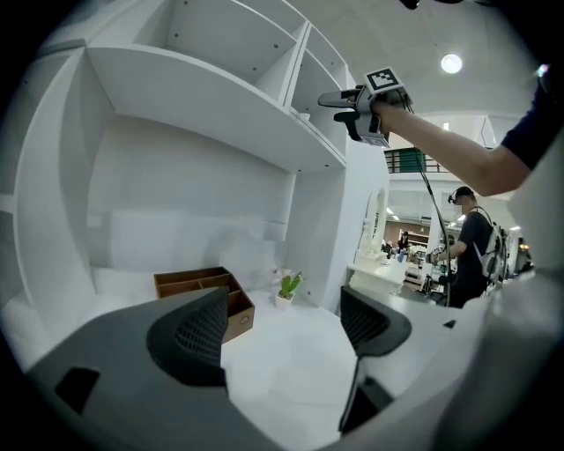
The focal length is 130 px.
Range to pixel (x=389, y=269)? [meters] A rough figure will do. 1.05 m.
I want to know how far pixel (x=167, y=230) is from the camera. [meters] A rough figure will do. 0.31 m.
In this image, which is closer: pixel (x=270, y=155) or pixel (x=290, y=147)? Pixel (x=290, y=147).
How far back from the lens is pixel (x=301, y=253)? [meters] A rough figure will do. 0.52 m.
